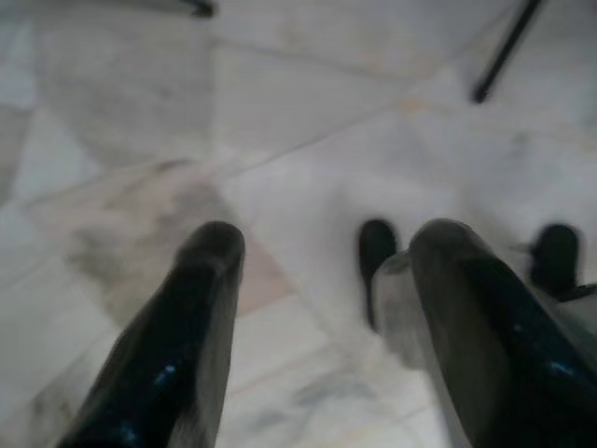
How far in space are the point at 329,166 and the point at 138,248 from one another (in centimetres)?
36.2

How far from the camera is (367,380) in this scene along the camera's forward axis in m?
0.648

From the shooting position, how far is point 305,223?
63.3cm

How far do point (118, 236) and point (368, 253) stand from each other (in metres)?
0.433

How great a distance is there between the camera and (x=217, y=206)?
642 millimetres

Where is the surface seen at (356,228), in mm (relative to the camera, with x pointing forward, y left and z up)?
(627, -88, 1)

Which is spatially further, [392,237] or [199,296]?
[392,237]

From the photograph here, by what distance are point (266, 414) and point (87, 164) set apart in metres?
0.545

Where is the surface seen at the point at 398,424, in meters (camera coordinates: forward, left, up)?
(0.653, -0.163, -0.335)

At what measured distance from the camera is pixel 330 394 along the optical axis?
65.9 cm

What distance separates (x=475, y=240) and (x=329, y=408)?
0.655m

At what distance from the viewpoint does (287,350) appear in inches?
25.79

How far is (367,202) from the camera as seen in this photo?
62.3 cm

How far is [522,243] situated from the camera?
615 millimetres

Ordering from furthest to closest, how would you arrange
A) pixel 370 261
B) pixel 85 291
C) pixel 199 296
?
pixel 85 291, pixel 370 261, pixel 199 296

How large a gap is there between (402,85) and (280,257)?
342mm

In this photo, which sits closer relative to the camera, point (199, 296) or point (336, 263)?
point (199, 296)

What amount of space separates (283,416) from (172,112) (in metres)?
0.563

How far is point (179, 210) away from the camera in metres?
0.648

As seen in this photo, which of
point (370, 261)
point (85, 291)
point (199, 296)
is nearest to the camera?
point (199, 296)

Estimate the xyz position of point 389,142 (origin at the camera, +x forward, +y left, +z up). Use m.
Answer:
(0.613, -0.139, 0.140)

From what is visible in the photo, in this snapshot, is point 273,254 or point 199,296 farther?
point 273,254

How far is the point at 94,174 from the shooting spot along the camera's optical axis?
0.658m
